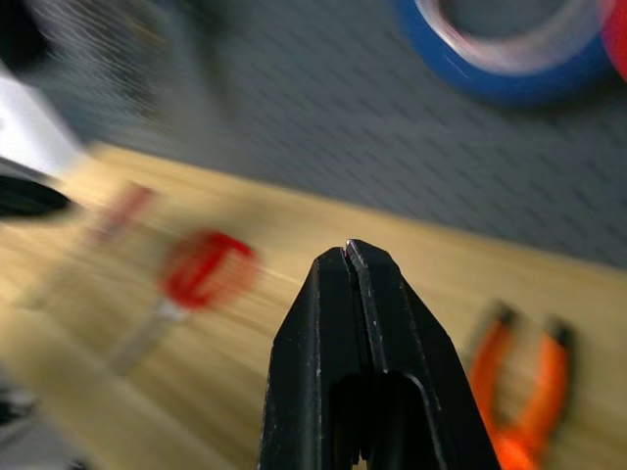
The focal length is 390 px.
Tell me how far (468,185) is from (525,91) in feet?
0.317

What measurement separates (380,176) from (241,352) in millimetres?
200

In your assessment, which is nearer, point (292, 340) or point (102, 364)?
point (292, 340)

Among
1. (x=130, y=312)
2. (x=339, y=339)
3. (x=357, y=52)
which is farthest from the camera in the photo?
(x=130, y=312)

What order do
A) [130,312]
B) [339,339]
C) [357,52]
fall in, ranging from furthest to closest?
[130,312] → [357,52] → [339,339]

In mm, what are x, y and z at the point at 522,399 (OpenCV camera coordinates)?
(138, 105, 242)

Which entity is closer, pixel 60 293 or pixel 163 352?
pixel 163 352

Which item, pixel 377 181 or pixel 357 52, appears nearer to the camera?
pixel 357 52

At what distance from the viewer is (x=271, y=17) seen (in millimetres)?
287

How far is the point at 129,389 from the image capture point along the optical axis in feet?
1.014

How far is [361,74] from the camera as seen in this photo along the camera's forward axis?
28.8 centimetres

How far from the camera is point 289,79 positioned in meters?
0.326

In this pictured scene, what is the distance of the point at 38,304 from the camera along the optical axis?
1.292 ft

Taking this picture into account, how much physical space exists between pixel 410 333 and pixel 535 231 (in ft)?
0.997

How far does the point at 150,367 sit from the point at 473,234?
30.0 cm

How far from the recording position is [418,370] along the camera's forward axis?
6.0cm

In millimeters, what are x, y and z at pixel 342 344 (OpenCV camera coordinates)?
(6, 18, 64)

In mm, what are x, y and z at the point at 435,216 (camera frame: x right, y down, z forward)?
(121, -16, 360)

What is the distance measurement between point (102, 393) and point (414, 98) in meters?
0.338

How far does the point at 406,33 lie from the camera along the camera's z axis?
0.808ft

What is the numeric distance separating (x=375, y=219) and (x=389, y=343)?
32.1cm

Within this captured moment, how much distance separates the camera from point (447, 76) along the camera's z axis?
24.9 cm

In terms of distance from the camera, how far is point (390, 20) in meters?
0.245
